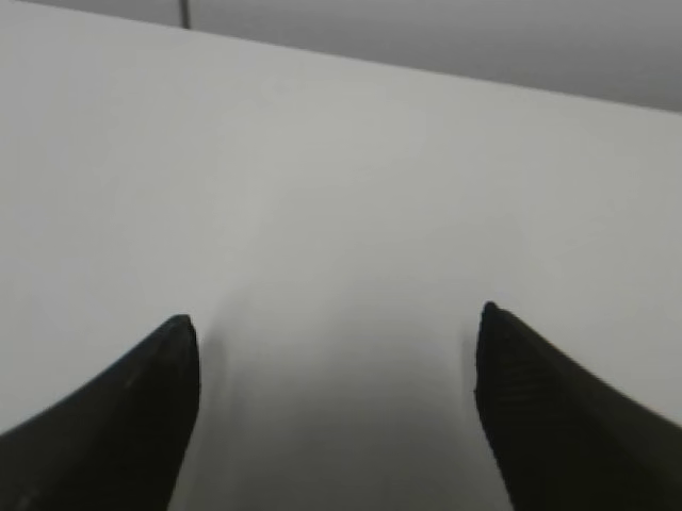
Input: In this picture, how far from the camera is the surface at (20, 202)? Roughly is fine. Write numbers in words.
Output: fifteen centimetres
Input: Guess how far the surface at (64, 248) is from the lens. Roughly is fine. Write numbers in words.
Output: fourteen centimetres
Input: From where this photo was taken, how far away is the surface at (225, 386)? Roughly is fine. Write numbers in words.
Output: twelve centimetres
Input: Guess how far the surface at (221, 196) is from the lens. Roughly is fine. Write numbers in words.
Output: sixteen centimetres
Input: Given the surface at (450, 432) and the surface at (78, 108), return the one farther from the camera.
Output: the surface at (78, 108)
